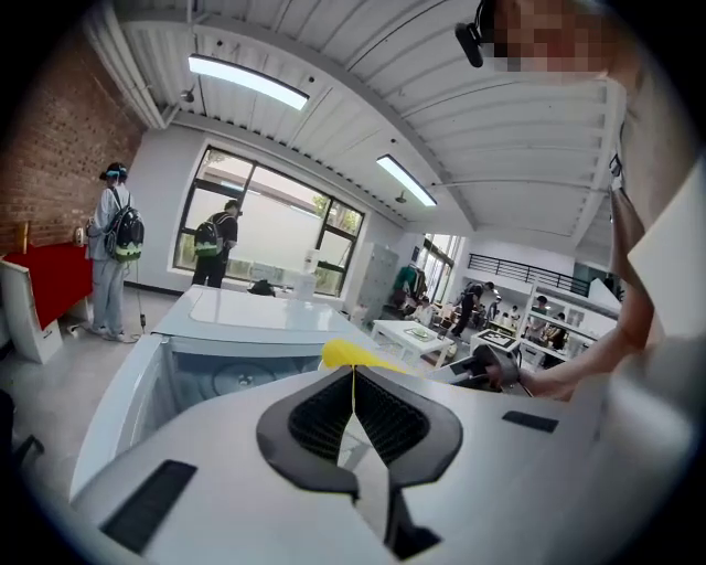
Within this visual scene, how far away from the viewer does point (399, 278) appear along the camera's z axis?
4.784 m

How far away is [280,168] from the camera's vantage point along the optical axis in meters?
2.583

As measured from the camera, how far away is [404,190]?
2842 mm

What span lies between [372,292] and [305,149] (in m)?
3.214

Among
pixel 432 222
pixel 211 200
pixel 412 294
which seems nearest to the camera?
pixel 211 200

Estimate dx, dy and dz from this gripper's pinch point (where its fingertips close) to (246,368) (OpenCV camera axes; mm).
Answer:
(-335, 202, 325)

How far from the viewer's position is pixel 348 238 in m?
3.983

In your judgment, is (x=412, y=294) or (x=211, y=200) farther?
(x=412, y=294)

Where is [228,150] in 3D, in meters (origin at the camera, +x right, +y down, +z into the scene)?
(-2.158, -2.356, 2.034)

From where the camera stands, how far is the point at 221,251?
1.787 metres

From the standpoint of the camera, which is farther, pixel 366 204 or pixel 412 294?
pixel 412 294

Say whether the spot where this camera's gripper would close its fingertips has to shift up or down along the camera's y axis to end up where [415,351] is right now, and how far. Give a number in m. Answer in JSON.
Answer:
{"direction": "down", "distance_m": 0.506}

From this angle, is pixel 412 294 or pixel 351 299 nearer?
pixel 351 299

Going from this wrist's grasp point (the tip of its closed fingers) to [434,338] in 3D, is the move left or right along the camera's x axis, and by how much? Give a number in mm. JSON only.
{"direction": "right", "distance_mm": 893}

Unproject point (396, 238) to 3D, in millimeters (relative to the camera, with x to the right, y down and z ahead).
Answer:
(1218, -1296, 4468)

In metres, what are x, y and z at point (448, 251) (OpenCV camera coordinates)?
(3.080, -1.110, 4.899)

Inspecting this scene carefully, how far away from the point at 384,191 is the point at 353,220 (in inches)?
41.36

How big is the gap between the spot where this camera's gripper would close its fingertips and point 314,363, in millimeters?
300

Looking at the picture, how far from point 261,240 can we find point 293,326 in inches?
124.17

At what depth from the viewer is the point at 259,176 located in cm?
254.0

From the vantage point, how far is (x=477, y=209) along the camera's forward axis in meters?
2.486

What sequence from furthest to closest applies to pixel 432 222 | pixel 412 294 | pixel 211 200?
1. pixel 412 294
2. pixel 432 222
3. pixel 211 200

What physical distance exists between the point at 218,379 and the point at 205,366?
56 mm

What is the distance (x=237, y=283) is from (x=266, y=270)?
63.0cm

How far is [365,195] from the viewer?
3435 mm

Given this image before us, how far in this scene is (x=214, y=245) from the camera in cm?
168.2

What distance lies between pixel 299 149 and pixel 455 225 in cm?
350.1
